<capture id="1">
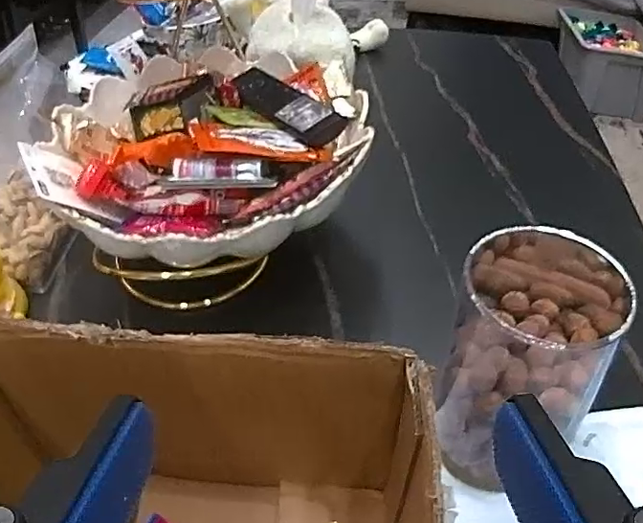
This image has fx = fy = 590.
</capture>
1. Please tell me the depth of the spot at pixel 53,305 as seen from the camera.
About 48.0 centimetres.
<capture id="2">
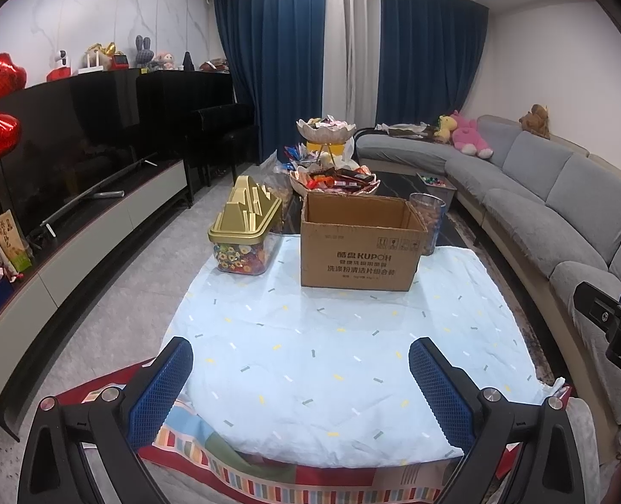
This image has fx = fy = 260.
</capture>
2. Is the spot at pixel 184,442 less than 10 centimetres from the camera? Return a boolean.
False
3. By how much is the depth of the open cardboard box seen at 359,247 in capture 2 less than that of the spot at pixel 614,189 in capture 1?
11.3 centimetres.
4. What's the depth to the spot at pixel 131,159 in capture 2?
About 144.3 centimetres.
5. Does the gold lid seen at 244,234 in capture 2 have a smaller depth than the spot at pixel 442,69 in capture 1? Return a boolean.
True
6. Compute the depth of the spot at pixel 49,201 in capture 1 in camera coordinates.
About 40.1 centimetres.
